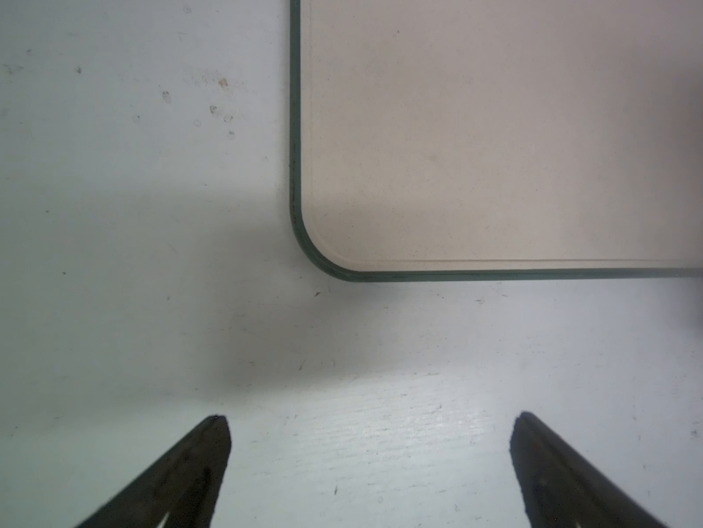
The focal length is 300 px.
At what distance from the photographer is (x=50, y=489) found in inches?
5.39

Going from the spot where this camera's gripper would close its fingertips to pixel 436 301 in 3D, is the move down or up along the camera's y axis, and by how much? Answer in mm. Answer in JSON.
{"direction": "up", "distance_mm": 29}

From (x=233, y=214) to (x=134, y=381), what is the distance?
8.4 centimetres

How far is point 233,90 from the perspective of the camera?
0.508ft

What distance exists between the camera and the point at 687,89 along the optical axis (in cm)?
20.3

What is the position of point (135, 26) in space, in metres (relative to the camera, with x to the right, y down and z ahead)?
(-0.104, -0.108, 0.150)

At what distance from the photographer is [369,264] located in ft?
0.53

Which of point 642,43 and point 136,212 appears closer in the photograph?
point 136,212

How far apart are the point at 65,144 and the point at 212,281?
86mm

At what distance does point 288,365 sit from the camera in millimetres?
153

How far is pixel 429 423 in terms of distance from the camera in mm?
163

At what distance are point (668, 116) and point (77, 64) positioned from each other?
364 millimetres

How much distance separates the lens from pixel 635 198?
189 mm

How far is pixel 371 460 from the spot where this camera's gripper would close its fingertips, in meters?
0.08

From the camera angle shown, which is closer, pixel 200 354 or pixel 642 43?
pixel 200 354

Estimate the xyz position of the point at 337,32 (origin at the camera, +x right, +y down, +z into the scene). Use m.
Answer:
(-0.007, -0.120, 0.163)

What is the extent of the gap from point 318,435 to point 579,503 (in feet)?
0.39

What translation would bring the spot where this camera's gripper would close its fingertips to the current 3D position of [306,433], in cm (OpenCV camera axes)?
(-3.0, 3.1, 5.7)

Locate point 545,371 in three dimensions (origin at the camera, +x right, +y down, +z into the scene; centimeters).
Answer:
(12.1, 6.2, 17.5)

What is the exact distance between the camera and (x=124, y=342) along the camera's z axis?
143 millimetres

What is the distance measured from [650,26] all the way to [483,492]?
1.068ft

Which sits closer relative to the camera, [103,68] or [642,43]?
[103,68]

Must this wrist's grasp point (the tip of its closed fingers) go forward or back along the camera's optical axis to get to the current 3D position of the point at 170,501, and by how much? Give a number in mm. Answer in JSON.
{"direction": "back", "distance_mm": 23}

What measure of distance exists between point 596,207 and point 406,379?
164mm

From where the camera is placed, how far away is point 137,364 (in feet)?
0.47
